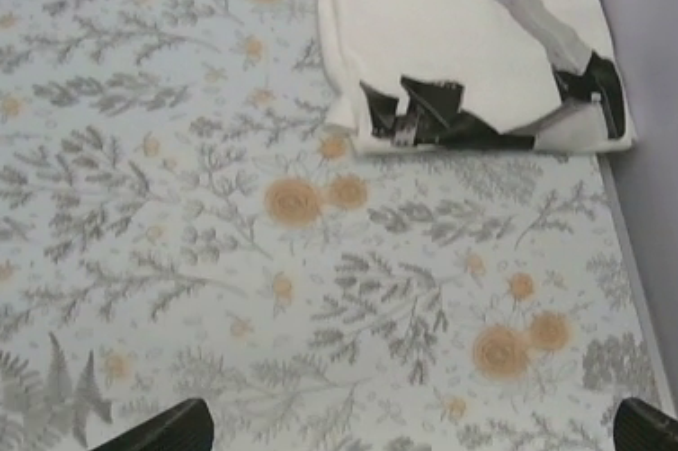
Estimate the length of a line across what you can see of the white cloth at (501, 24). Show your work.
Physical size ≈ 23.8 cm
Opposite edges: (321, 35), (605, 19)
Size in pixels = √((605 - 321)² + (35 - 19)²) = 284 px
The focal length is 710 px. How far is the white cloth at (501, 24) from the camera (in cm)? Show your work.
Distance from the camera = focal length · physical size / size in pixels = 710 · 23.8 / 284 = 59.5 cm
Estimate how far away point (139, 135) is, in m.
0.500
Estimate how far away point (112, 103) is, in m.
0.505
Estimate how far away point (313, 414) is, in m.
0.454
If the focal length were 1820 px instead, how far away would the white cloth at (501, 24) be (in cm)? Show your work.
Distance from the camera = focal length · physical size / size in pixels = 1820 · 23.8 / 284 = 152.5 cm
